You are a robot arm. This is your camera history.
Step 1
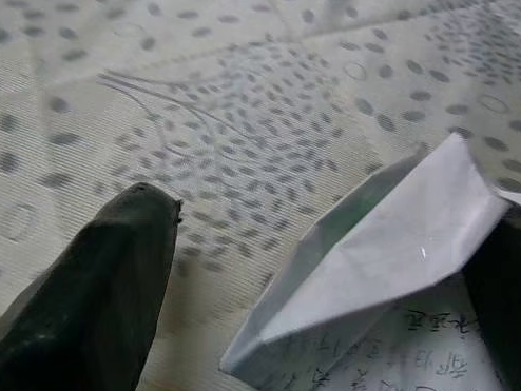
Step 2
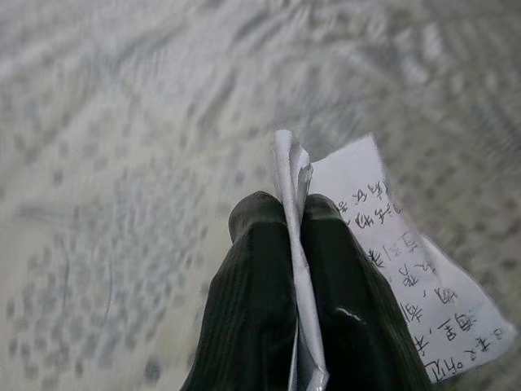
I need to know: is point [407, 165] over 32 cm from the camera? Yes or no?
no
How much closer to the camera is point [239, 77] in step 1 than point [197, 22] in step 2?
16.1 cm
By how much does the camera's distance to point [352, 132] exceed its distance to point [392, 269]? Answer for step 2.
11.2 cm
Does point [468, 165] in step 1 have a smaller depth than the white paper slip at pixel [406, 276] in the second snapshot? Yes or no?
yes
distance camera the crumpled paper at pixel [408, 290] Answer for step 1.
7.1 cm
